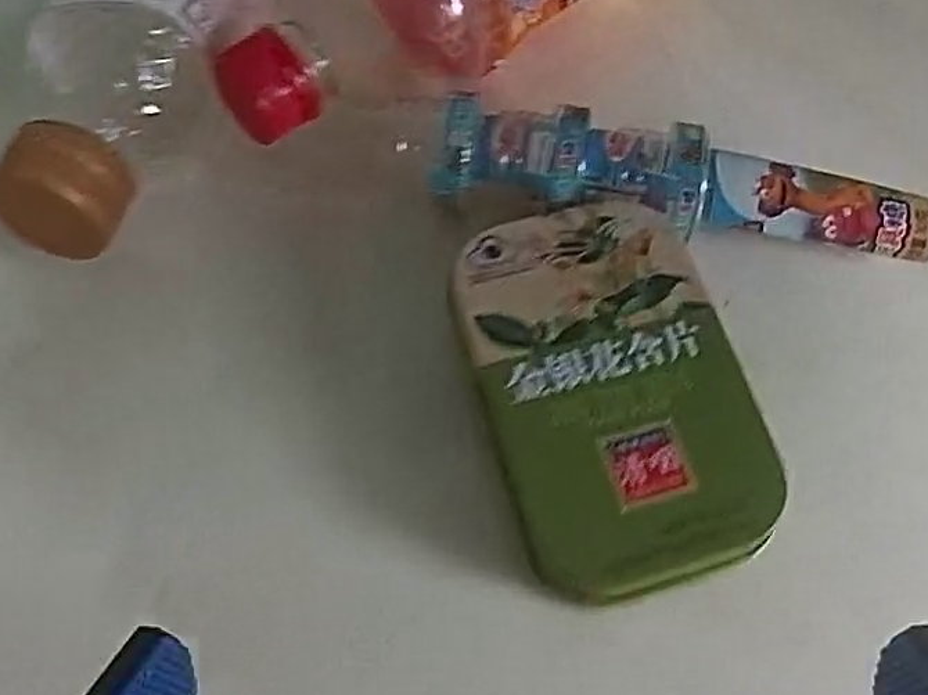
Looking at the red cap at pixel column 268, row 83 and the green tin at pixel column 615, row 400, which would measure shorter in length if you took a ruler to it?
red cap
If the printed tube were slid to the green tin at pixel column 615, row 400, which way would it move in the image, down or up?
down
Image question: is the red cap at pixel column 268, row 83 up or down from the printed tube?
up
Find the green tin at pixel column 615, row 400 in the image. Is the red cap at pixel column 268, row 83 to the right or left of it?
left
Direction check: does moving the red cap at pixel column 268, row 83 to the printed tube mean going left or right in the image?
right
